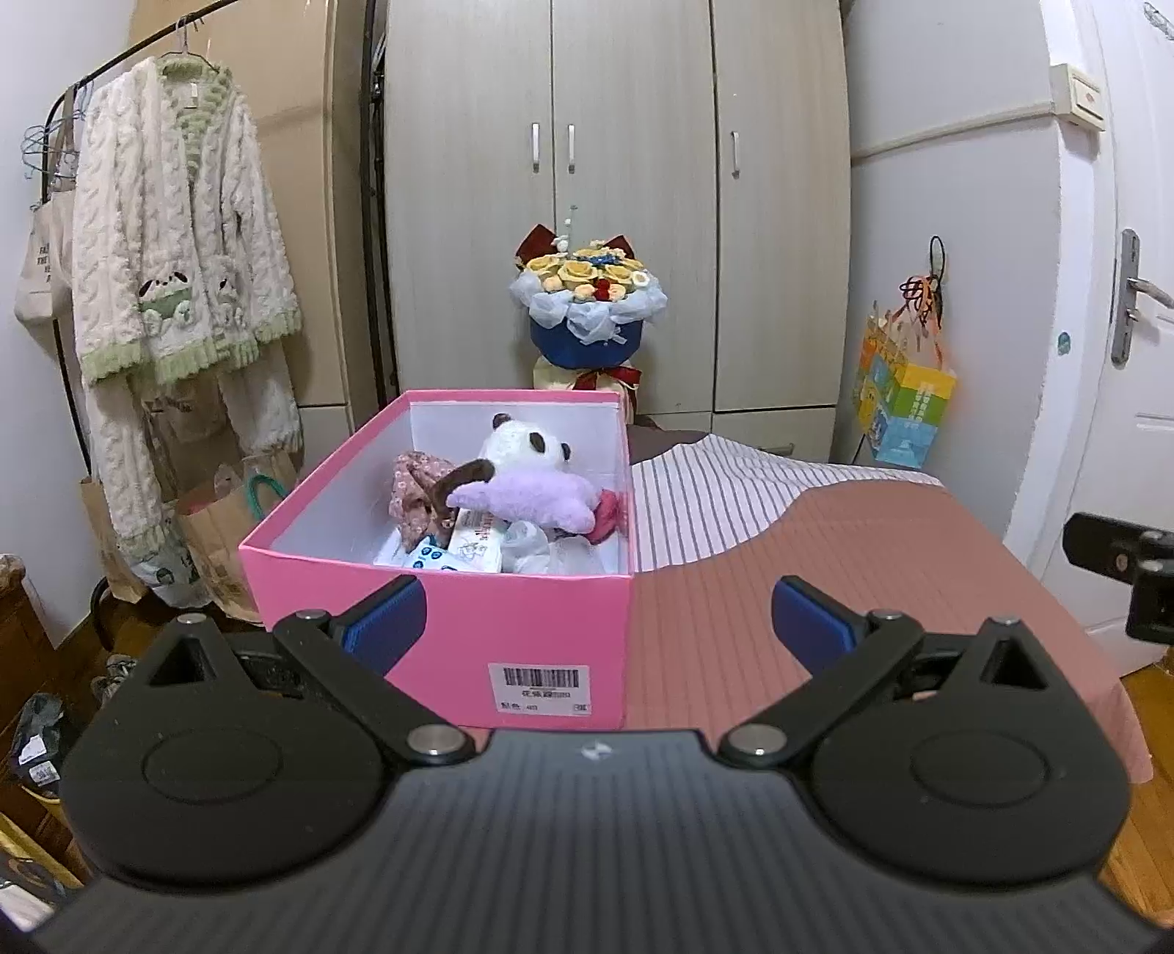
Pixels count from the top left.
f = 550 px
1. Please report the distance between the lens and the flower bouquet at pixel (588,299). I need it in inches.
~34.1 inches
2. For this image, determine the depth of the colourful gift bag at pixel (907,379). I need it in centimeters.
~81.8 centimeters
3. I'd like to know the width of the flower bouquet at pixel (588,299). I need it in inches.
~10.3 inches
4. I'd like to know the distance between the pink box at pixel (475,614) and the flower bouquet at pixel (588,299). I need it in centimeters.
~70.6 centimeters
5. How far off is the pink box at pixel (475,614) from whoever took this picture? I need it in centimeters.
~23.9 centimeters
